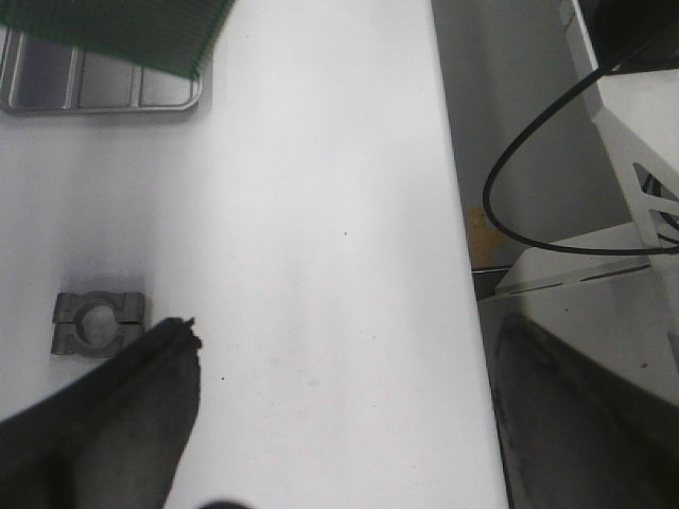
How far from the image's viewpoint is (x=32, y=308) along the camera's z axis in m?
0.332

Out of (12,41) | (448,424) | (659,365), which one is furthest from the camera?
(659,365)

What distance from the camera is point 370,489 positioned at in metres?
0.305

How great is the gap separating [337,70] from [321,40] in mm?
30

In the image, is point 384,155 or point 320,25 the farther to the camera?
point 320,25

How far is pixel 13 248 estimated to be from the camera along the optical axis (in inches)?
13.56

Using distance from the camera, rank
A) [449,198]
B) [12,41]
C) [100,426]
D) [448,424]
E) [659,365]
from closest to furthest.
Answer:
[100,426] < [448,424] < [449,198] < [12,41] < [659,365]

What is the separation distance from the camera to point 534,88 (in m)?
1.259

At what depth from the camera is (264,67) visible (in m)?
0.397

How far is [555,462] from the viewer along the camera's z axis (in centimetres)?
8.9

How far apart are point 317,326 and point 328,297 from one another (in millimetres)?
20

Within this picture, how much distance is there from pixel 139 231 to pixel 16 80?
0.503 ft

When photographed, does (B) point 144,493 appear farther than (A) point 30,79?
No

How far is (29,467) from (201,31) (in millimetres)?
142

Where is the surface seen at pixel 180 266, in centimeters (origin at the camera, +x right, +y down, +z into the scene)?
(-10.5, 2.4, 34.5)

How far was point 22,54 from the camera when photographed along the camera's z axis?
391mm

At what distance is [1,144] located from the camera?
369 millimetres

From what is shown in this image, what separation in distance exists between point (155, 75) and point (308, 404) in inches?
10.20

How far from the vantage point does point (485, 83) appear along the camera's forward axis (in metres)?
1.261

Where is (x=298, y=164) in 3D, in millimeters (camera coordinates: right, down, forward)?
(-30, -47, 371)

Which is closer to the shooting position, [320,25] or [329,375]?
[329,375]

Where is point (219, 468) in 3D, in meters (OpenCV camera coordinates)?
(-0.071, 0.139, 0.306)

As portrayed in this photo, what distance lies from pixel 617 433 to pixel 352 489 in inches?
10.40
